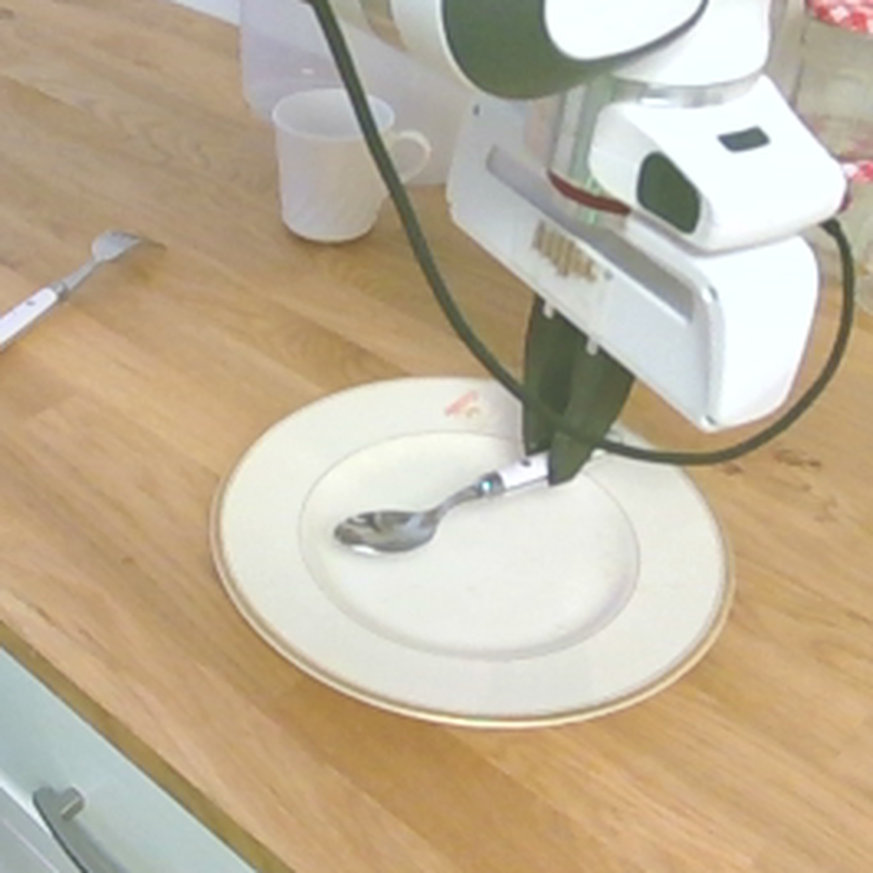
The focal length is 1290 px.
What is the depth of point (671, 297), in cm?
51.0
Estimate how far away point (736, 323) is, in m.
0.477
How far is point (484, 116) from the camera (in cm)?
58.7
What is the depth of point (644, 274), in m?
0.521
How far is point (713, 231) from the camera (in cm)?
46.1
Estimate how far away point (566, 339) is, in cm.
59.6
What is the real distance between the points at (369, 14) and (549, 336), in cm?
21.0
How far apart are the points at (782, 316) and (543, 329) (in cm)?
13.6
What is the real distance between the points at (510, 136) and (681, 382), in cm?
13.8
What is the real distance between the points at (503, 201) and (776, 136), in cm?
13.9
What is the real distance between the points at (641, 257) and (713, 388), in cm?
6.3
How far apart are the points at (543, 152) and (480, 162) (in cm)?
8.7
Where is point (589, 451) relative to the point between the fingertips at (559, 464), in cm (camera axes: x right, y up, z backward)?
1.0, 0.6, 2.0
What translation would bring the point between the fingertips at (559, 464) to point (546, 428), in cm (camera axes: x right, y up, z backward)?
-1.0, 1.8, 1.4
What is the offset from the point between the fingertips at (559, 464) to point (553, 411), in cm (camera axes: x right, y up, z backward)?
-0.8, 2.5, 2.0
